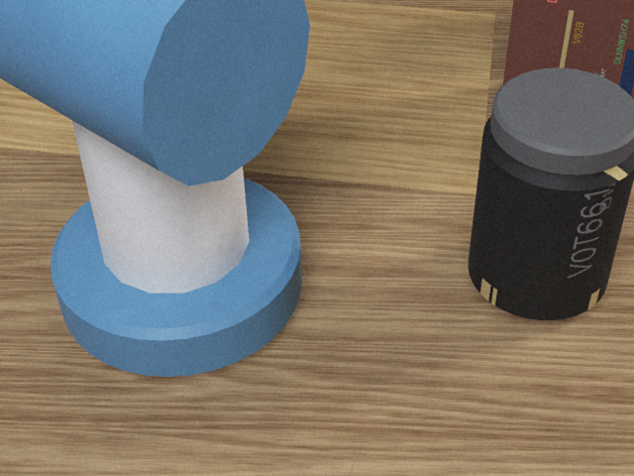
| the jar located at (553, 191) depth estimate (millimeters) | 465 |
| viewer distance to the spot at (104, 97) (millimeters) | 399 |
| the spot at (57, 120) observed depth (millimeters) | 667 |
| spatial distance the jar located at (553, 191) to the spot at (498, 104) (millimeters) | 50 |
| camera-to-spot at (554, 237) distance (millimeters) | 483 |
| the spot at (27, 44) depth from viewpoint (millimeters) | 419 |
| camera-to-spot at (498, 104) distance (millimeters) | 479 |
